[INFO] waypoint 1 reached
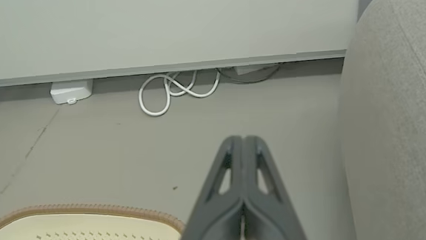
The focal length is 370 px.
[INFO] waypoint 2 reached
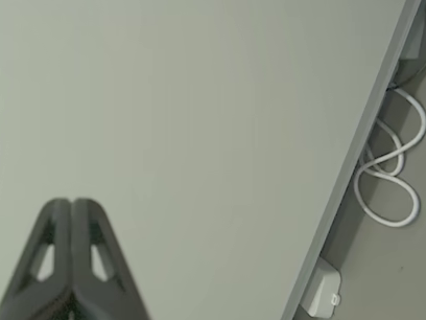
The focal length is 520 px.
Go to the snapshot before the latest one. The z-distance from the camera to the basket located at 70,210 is 18.8 inches.
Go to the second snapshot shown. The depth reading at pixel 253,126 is 31.0 inches.
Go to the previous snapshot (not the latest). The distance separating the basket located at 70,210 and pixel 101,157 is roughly 11.7 inches.
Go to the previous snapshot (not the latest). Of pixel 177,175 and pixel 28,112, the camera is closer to pixel 177,175.
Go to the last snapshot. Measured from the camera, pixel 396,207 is 33.7 inches away.
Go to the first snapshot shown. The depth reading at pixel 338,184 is 24.3 inches.
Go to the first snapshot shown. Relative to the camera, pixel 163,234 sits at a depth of 17.9 inches.
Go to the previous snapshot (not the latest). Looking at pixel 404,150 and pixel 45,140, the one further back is pixel 45,140.
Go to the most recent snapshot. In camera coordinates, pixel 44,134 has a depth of 28.1 inches.
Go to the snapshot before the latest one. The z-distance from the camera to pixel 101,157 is 30.3 inches.
